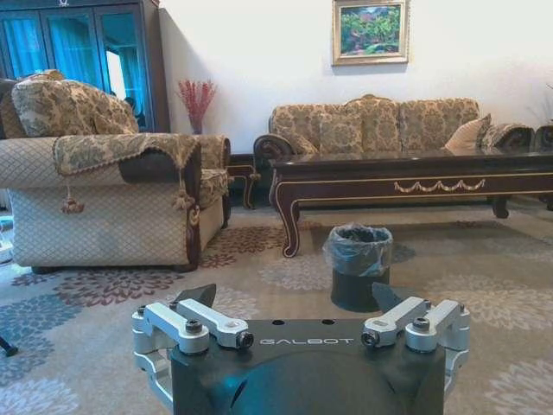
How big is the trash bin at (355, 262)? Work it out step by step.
Physical size ≈ 34.8 cm
Opposite edges: (352, 311), (359, 225)
Size in the image = sqrt((359 - 352)^2 + (311 - 225)^2) = 86 px
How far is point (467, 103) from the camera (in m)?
3.310
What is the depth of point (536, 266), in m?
1.572
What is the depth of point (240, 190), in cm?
334.6
